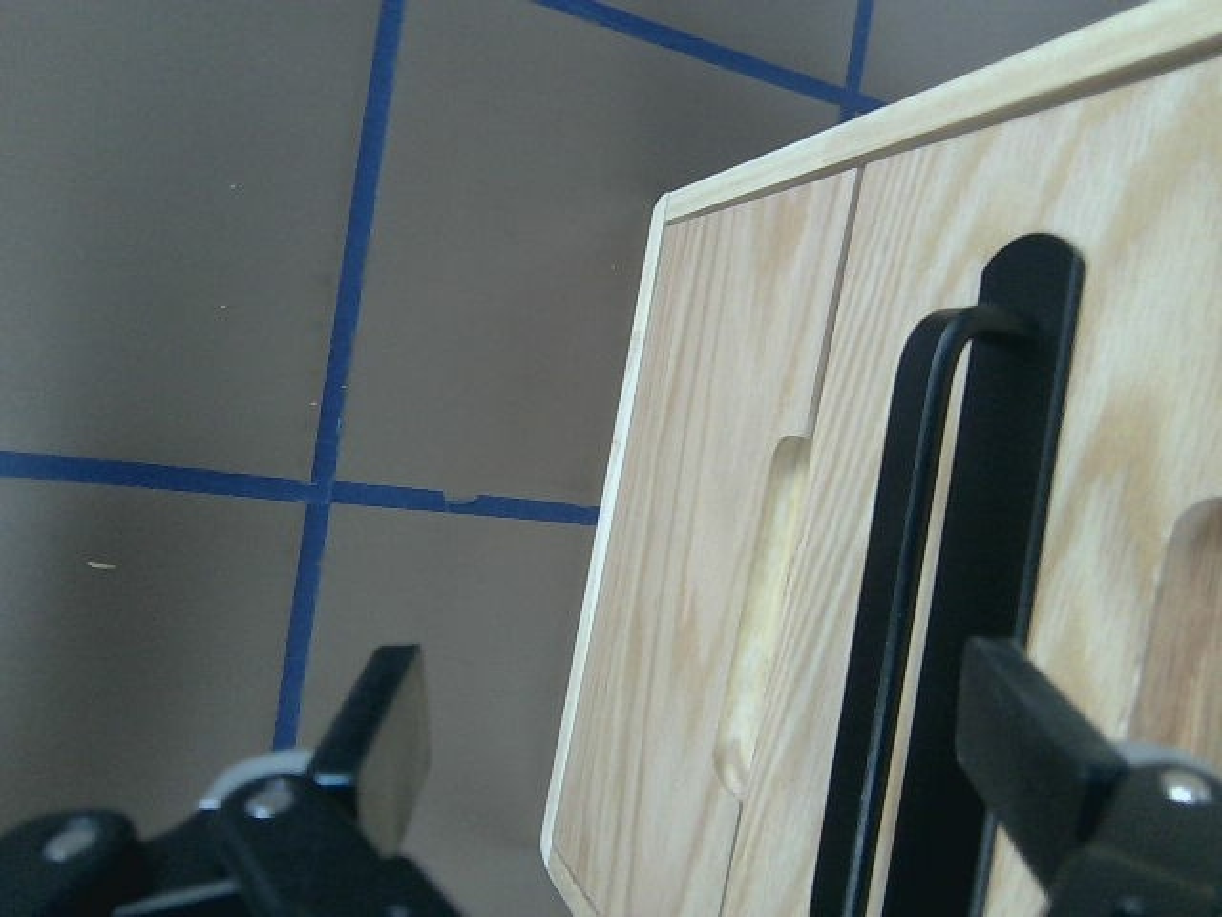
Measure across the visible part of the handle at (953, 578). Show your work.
Physical span ~ 3.6 cm
Edge pixels: (866, 565), (1030, 591)
Span in pixels = sqrt((1030 - 866)**2 + (591 - 565)**2) = 166 px
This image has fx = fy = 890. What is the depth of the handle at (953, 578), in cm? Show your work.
Distance from the camera = focal length * physical span / span in pixels = 890 * 3.6 / 166 = 19.3 cm
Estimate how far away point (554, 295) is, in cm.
42.3
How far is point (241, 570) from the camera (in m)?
0.382
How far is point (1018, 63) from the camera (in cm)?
23.4
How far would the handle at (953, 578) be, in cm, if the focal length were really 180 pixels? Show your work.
Distance from the camera = focal length * physical span / span in pixels = 180 * 3.6 / 166 = 3.9 cm
